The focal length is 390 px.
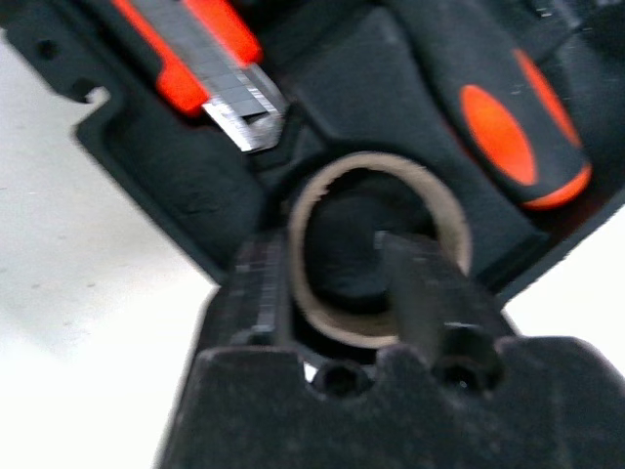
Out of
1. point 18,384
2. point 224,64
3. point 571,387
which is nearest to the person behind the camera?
point 571,387

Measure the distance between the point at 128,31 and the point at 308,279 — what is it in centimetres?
8.1

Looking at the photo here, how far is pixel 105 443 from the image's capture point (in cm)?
13.0

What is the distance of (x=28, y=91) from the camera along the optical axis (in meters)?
0.12

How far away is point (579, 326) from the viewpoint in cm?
13.9

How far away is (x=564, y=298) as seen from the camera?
0.447 ft

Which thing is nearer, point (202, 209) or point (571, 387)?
point (571, 387)

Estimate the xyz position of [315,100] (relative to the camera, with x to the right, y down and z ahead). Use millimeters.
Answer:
(2, -35, 105)

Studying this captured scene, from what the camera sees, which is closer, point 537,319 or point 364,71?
point 364,71

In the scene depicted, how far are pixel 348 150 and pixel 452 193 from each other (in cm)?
3.2

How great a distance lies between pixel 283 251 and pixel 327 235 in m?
0.02

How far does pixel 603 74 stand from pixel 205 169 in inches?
4.50

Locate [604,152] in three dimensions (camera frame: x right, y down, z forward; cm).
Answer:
(8.3, -2.2, 11.0)

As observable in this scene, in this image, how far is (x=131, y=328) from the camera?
12.8 cm

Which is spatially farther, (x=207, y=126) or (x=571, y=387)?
(x=207, y=126)

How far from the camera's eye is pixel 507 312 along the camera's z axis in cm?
13.7

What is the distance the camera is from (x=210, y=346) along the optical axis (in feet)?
0.21

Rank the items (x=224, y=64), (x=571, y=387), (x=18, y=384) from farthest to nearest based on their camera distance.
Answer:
(x=18, y=384) > (x=224, y=64) > (x=571, y=387)

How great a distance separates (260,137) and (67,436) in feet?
0.39

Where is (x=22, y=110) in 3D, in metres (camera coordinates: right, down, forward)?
(-0.087, -0.037, 0.118)

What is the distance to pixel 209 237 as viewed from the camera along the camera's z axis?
0.11 metres

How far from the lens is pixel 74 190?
12.0 centimetres

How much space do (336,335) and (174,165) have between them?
0.215 ft
